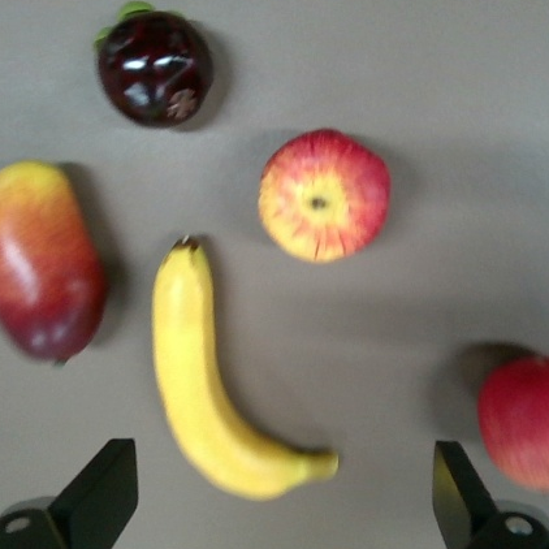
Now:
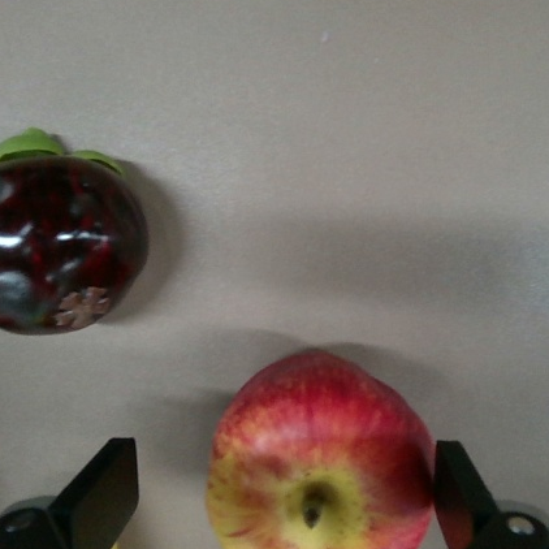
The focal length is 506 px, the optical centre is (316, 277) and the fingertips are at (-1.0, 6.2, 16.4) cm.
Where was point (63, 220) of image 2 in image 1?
[165, 49]
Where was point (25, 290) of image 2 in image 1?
[149, 93]
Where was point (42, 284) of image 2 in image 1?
[158, 89]
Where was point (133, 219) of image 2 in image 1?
[203, 49]
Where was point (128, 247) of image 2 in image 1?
[203, 67]
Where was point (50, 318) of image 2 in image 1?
[164, 110]
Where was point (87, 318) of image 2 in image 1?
[184, 111]
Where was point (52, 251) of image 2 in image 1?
[162, 69]
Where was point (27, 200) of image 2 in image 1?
[145, 37]
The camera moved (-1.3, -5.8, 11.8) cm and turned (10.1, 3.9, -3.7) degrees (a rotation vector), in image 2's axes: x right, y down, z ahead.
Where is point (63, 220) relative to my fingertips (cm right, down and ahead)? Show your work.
Same point in image 1: (165, 49)
Lens distortion: small
Corrected for the turn = (165, 49) rotated by (-10.1, -3.9, 3.7) degrees = (149, 136)
Parallax in x = 149 - 63 = 86 px
Pixels from centre = 149 - 316 = -167 px
Depth = (focal length · move right - pixels from centre · move ahead) / parallax = (506 · (-1.3) - (-167) · 11.8) / 86 = (-657.8 - (-1970.6)) / 86 = 1312.8 / 86 = 15.3 cm
Right of the camera = (x - centre x) · depth / focal length = (63 - 316) · 15.3 / 506 = -7.7 cm
Down from the camera = (y - centre y) · depth / focal length = (220 - 277) · 15.3 / 506 = -1.7 cm
Offset = (right, down, depth) - fingertips = (-7.7, -1.7, 15.3) - (-1.0, 6.2, 16.4) = (-6.7, -7.9, -1.1) cm
Is that point where the fingertips would close? no
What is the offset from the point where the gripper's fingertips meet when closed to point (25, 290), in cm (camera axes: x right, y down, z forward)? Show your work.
Same point in image 1: (149, 93)
Lens distortion: small
Corrected for the turn = (149, 93) rotated by (-10.1, -3.9, 3.7) degrees = (128, 175)
Parallax in y = 175 - 290 = -115 px
Pixels from centre = 175 - 277 = -102 px
Depth = (focal length · move down - pixels from centre · move ahead) / parallax = (506 · (-5.8) - (-102) · 11.8) / (-115) = (-2934.8 - (-1203.6)) / (-115) = -1731.2 / (-115) = 15.1 cm
Right of the camera = (x - centre x) · depth / focal length = (25 - 316) · 15.1 / 506 = -8.7 cm
Down from the camera = (y - centre y) · depth / focal length = (290 - 277) · 15.1 / 506 = 0.4 cm
Offset = (right, down, depth) - fingertips = (-8.7, 0.4, 15.1) - (-1.0, 6.2, 16.4) = (-7.7, -5.8, -1.3) cm
Is that point where the fingertips would close? no
